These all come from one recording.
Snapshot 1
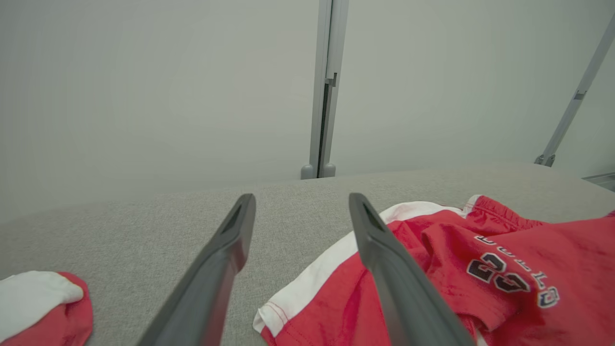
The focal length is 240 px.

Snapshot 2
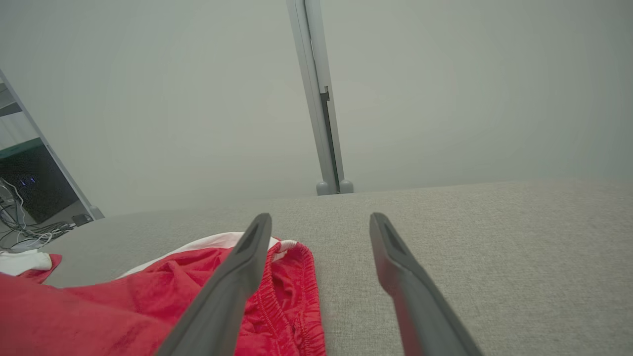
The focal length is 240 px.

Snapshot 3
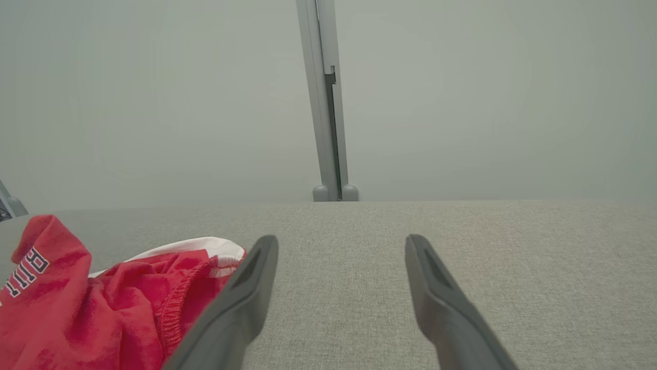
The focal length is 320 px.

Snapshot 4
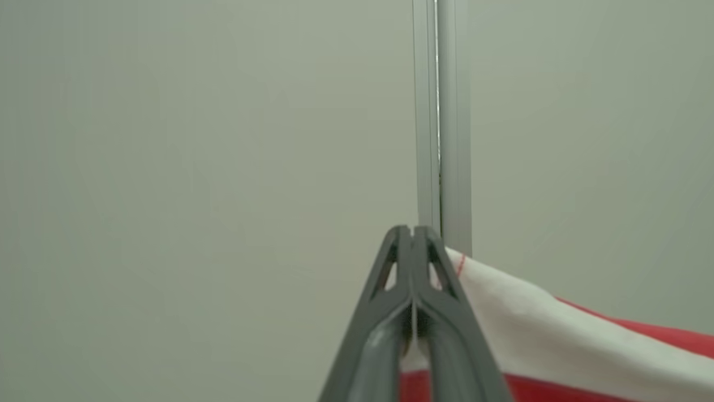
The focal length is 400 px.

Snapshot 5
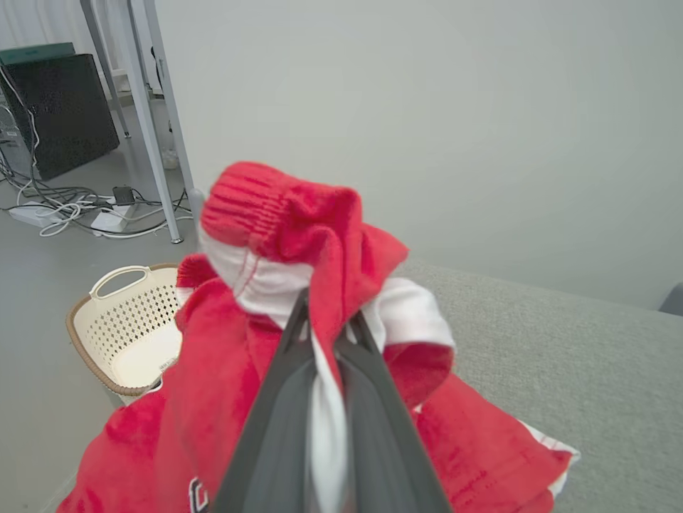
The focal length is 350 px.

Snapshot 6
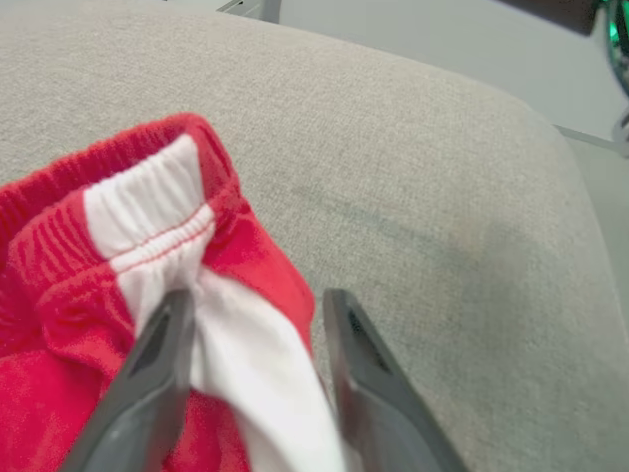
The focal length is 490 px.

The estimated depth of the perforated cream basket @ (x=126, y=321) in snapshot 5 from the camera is 73.4 centimeters.
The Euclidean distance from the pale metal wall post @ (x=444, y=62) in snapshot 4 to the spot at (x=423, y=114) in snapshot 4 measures 7.0 centimeters.
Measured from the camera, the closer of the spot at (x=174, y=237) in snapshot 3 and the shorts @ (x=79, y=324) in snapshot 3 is the shorts @ (x=79, y=324) in snapshot 3.
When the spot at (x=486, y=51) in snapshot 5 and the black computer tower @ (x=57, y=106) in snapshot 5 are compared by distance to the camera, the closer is the spot at (x=486, y=51) in snapshot 5.
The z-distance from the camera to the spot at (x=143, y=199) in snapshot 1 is 34.3 centimeters.
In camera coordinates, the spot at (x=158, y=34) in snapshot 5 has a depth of 65.9 centimeters.
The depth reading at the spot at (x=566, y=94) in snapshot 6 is 97.7 centimeters.
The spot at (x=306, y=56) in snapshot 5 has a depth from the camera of 59.0 centimeters.
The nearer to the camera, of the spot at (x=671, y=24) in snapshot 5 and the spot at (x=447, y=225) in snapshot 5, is the spot at (x=671, y=24) in snapshot 5.
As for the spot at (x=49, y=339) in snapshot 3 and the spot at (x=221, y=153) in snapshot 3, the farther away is the spot at (x=221, y=153) in snapshot 3.
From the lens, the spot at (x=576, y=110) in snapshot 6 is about 98.2 centimeters away.
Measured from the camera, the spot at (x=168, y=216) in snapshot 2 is 46.2 centimeters away.
